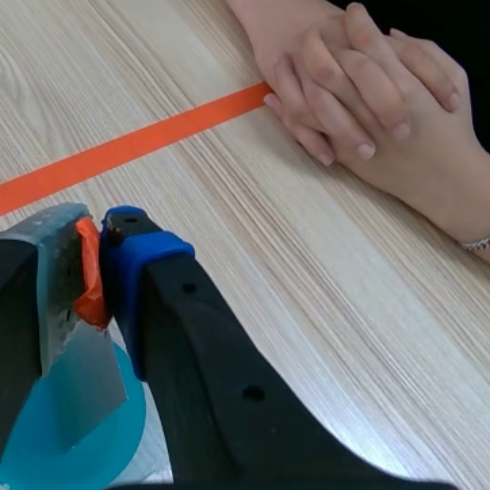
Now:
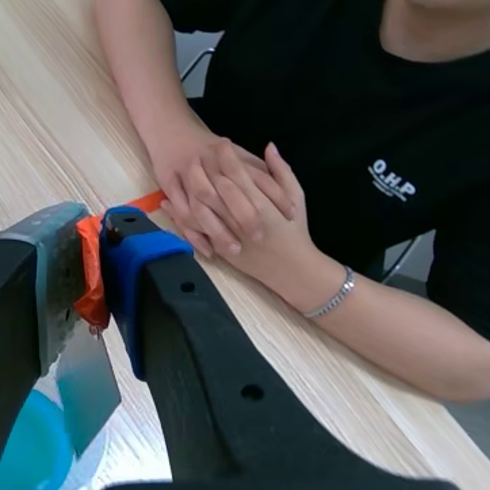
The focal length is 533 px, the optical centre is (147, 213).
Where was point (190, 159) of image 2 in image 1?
[305, 33]
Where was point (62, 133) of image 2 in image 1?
[135, 13]
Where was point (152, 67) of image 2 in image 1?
out of view
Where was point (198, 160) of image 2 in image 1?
[316, 33]
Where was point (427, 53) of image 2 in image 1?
out of view
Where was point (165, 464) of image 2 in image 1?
hidden
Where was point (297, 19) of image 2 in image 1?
out of view
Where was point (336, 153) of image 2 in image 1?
out of view
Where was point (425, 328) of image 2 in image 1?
out of view
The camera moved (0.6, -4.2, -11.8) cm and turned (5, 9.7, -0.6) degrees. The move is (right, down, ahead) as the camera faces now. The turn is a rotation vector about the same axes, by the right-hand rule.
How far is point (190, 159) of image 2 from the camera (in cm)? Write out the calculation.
Same point in image 1: (305, 33)
Lens distortion: small
Without the rotation = (305, 33) rotated by (-5, -9.7, 0.6) degrees = (210, 90)
Parallax in y = 90 - 159 = -69 px
Pixels from centre = 90 - 213 = -123 px
Depth = (focal length · move down - pixels from centre · move ahead) / parallax = (533 · (-4.2) - (-123) · (-11.8)) / (-69) = (-2238.6 - 1451.4) / (-69) = -3690 / (-69) = 53.5 cm
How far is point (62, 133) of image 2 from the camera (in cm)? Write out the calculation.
Same point in image 1: (135, 13)
Lens distortion: small
Without the rotation = (135, 13) rotated by (-5, -9.7, 0.6) degrees = (47, 61)
Parallax in y = 61 - 133 = -72 px
Pixels from centre = 61 - 213 = -152 px
Depth = (focal length · move down - pixels from centre · move ahead) / parallax = (533 · (-4.2) - (-152) · (-11.8)) / (-72) = (-2238.6 - 1793.6) / (-72) = -4032.2 / (-72) = 56.0 cm
